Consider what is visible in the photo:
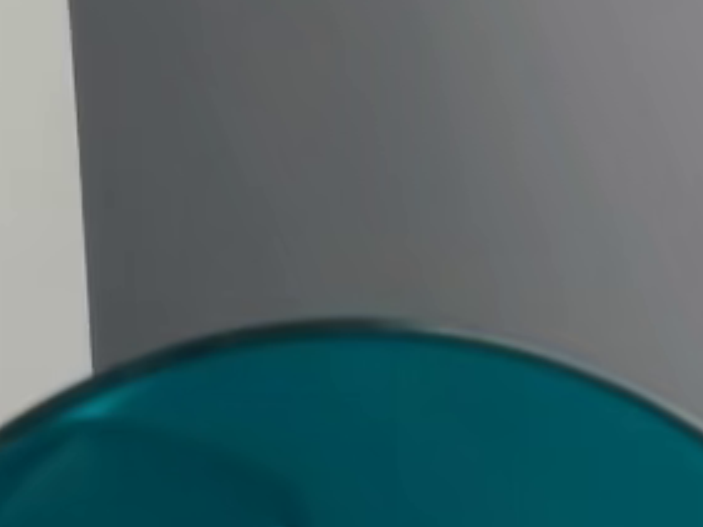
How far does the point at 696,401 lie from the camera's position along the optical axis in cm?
38.1

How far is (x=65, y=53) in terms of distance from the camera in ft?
1.080

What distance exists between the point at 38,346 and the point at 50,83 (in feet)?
0.191

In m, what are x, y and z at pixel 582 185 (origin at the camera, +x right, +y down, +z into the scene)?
(0.062, -0.021, 0.407)

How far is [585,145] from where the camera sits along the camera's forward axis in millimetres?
408

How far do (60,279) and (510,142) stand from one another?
15.4 cm

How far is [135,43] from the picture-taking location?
0.505 metres

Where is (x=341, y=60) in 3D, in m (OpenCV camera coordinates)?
(-0.003, -0.061, 0.457)

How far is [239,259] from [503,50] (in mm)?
105

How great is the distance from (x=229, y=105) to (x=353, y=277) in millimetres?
75

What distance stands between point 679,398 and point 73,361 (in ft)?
0.523

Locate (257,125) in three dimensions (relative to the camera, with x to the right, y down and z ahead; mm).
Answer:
(-29, -43, 471)

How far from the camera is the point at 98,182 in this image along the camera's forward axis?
50.6 cm

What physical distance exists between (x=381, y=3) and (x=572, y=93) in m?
0.071

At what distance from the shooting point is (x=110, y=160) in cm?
50.4

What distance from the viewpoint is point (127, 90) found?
19.84 inches

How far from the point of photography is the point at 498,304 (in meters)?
0.416

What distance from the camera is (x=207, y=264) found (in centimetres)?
47.5
